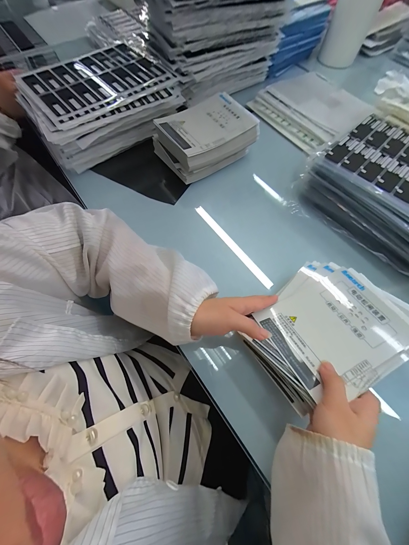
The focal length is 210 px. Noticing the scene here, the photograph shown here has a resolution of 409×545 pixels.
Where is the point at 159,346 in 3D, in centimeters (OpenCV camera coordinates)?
(-9.5, 15.6, 44.9)

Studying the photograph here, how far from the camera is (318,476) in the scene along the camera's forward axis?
0.603 feet

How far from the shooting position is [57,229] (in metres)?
0.28

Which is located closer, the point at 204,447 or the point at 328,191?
the point at 204,447

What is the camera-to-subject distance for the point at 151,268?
0.957 ft

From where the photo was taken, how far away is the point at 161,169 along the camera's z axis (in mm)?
541

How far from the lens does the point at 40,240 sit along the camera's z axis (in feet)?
0.86

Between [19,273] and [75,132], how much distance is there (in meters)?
0.33

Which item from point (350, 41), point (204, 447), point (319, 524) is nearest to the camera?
point (319, 524)

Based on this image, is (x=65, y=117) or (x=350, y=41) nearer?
(x=65, y=117)

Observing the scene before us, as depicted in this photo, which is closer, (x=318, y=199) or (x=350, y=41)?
(x=318, y=199)

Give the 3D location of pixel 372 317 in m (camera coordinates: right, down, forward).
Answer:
(0.240, 0.064, 0.302)

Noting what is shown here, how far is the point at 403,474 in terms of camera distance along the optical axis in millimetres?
293

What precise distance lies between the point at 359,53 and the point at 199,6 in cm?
58.2

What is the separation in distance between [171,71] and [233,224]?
0.62m

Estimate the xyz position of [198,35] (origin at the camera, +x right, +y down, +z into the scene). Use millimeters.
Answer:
(-12, -502, 448)

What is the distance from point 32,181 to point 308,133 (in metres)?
0.88

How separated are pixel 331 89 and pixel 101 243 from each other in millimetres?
698

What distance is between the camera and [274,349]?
0.915 ft

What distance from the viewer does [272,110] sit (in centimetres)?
55.8

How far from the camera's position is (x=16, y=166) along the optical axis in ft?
2.26

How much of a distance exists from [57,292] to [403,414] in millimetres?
544

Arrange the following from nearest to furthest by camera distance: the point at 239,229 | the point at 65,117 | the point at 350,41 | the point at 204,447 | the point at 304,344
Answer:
the point at 304,344 < the point at 204,447 < the point at 65,117 < the point at 350,41 < the point at 239,229
